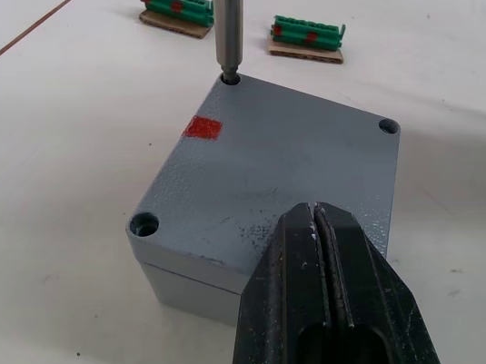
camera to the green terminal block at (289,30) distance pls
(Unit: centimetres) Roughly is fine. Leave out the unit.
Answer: 24
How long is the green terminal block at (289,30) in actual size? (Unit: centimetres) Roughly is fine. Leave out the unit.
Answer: 5
